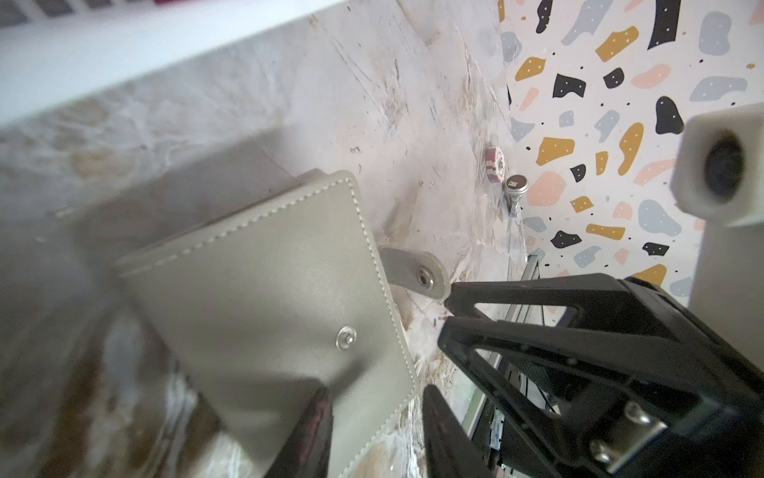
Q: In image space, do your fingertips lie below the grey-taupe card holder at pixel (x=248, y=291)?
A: Yes
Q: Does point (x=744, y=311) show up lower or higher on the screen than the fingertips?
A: Higher
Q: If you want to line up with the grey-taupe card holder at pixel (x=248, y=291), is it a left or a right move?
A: Left
